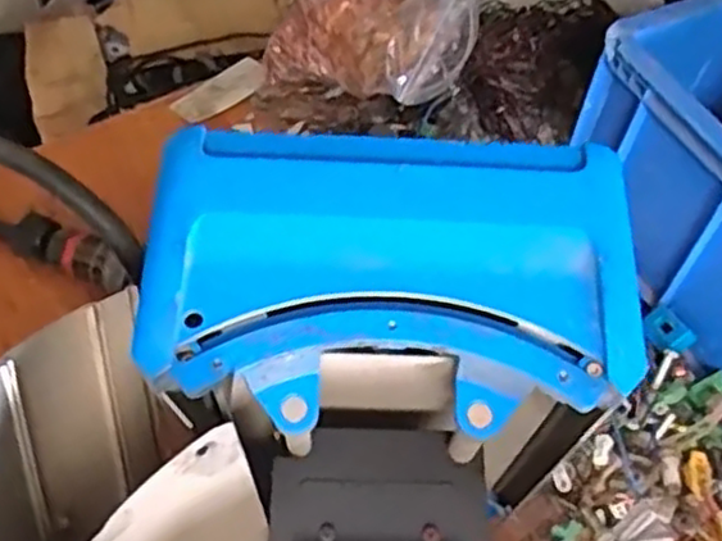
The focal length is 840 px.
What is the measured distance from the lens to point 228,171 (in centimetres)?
39.7

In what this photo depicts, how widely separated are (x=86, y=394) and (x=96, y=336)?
0.03 m

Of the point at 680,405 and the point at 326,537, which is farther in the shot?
the point at 680,405

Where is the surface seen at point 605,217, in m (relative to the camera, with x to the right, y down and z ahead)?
(0.114, -0.025, 0.391)

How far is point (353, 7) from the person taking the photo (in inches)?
30.21

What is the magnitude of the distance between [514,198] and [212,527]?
21.0 cm

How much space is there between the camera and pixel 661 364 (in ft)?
2.00

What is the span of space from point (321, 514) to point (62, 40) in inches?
37.59

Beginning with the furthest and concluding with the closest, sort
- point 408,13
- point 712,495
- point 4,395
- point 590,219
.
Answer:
point 408,13
point 712,495
point 590,219
point 4,395

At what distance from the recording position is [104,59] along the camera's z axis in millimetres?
1220

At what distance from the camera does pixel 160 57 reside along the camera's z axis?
1240mm

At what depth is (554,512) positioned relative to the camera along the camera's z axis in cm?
57.9

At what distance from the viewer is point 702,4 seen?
0.61m

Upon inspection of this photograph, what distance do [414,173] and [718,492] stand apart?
0.35m

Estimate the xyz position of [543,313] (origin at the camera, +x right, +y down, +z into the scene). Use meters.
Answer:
(0.081, 0.019, 0.374)

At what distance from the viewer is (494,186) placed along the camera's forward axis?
395mm

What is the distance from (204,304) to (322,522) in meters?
0.12

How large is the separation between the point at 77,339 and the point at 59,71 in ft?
2.90

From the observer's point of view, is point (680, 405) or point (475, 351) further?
point (680, 405)

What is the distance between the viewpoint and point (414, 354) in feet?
1.25

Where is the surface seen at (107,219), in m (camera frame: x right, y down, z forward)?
(-0.149, -0.030, 0.499)

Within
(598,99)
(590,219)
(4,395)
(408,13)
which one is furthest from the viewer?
(408,13)
